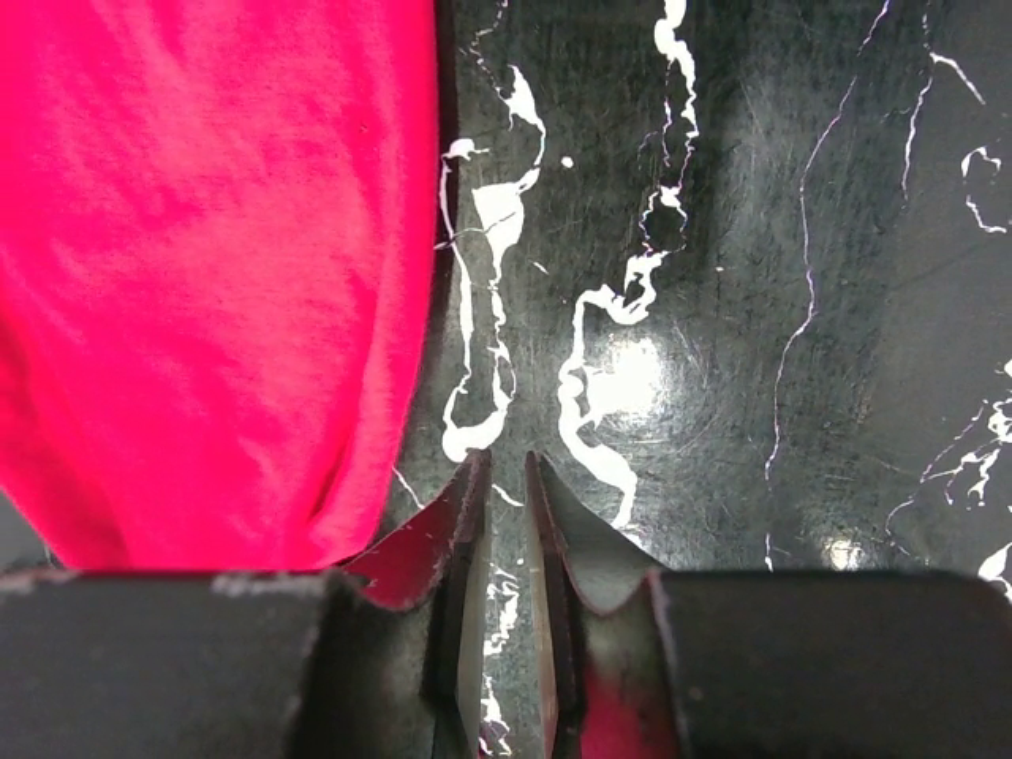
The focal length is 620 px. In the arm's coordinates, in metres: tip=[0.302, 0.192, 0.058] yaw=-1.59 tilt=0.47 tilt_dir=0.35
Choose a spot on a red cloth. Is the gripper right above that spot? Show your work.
Red cloth: pixel (219, 165)
Where the gripper would land: (535, 382)
Gap right in the image ≈ -0.089 m
Gap up in the image ≈ 0.065 m
Image right, in the arm's axes = (cos(yaw), sin(yaw)) = (cos(-1.59), sin(-1.59)) = (-0.019, -1.000)
Image up, in the arm's axes = (-sin(yaw), cos(yaw)) = (1.000, -0.019)
Move = gap right * image right + gap up * image up = -0.089 * (-0.019, -1.000) + 0.065 * (1.000, -0.019) = (0.067, 0.088) m
Target = tip + move = (0.302, 0.192) + (0.067, 0.088) = (0.369, 0.280) m
Distance to move = sqrt(0.067^2 + 0.088^2) = 0.111 m
Lined up (within 0.02 m)? 0.111 >= 0.02, so no
